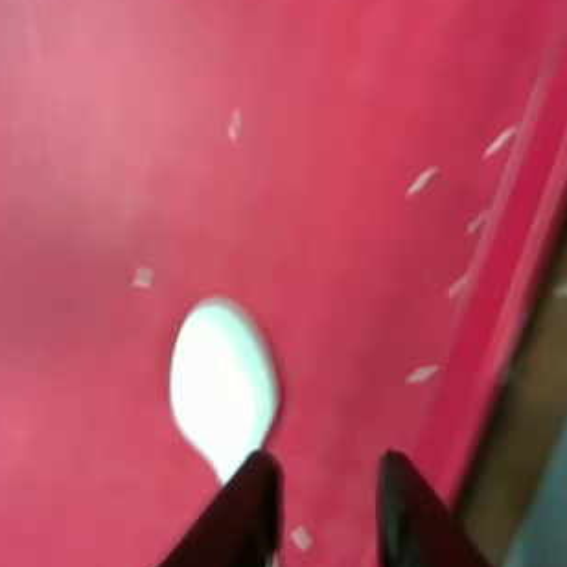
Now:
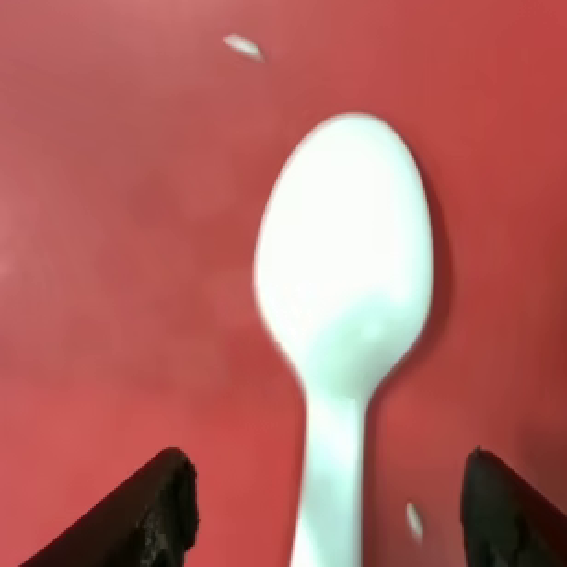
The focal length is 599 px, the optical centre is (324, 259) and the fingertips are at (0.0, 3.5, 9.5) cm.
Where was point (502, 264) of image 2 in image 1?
[310, 366]
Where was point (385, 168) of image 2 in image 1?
[238, 324]
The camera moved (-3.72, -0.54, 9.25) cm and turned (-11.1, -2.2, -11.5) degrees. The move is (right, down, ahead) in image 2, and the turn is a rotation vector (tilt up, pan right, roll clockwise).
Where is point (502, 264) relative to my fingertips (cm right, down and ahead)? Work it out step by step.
Same point in image 1: (310, 366)
Lens distortion: small
Without the rotation = (310, 366) rotated by (11.1, 2.2, 11.5) degrees = (324, 247)
Disparity in x = 324 − 502 = -178 px
Pixels from centre = 324 − 324 = 0 px
Depth = (focal length × move right − pixels from centre × move ahead) ÷ disparity = (599 × (-3.72) − 0 × 9.25) ÷ (-178) = (-2228.28 − 0) ÷ (-178) = -2228.28 ÷ (-178) = 12.5 cm
Right of the camera = (x − centre x) × depth ÷ focal length = (502 − 324) × 12.5 ÷ 599 = 3.7 cm
Down from the camera = (y − centre y) × depth ÷ focal length = (264 − 259) × 12.5 ÷ 599 = 0.1 cm
From the fingertips = (right, down, depth) − fingertips = (3.7, 0.1, 12.5) − (0.0, 3.5, 9.5) = (3.7, -3.4, 3.0) cm
Between the fingers? no
